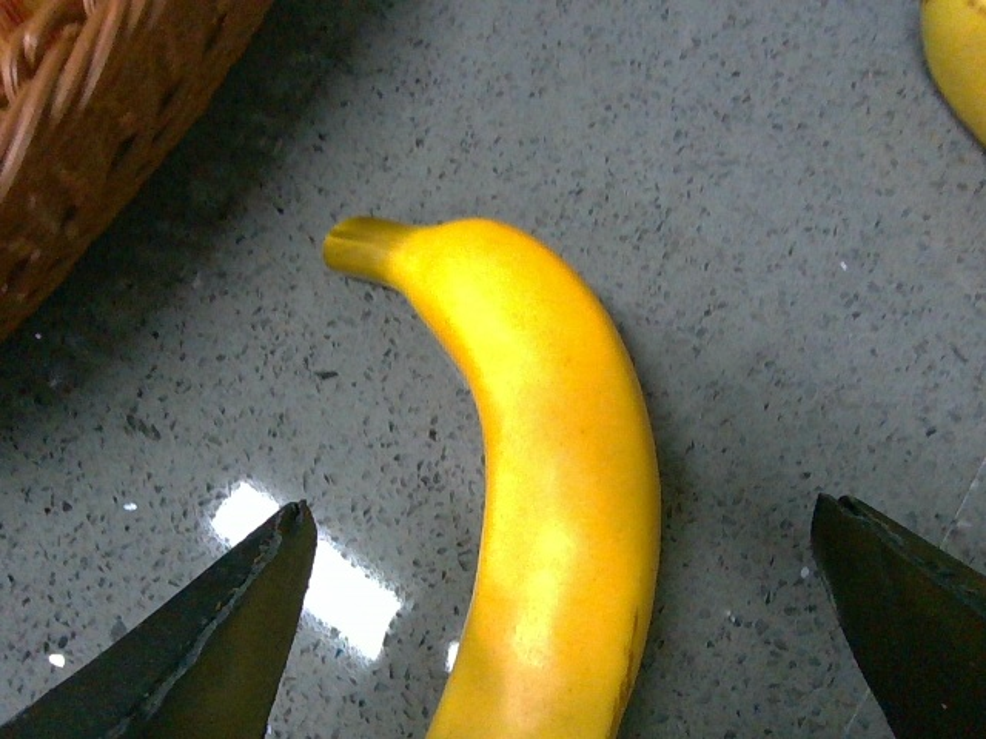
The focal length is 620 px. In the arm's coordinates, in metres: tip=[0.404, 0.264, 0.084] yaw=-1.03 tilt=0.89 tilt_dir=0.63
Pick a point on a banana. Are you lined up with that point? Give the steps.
Banana: pixel (555, 510)
Where the gripper would land if lowered vertically: (543, 526)
Gap right in the picture ≈ 0.003 m
Gap up in the picture ≈ 0.003 m
Picture right, in the arm's axes = (cos(yaw), sin(yaw)) = (cos(-1.03), sin(-1.03)) = (0.515, -0.857)
Picture up, in the arm's axes = (-sin(yaw), cos(yaw)) = (0.857, 0.515)
Move = gap right · picture right + gap up · picture up = 0.003 · (0.515, -0.857) + 0.003 · (0.857, 0.515) = (0.004, -0.001) m
Target = tip + move = (0.404, 0.264) + (0.004, -0.001) = (0.408, 0.263) m
Distance to move = √(0.004² + (-0.001)²) = 0.004 m
Lined up (within 0.02 m)? 0.004 < 0.02, so yes
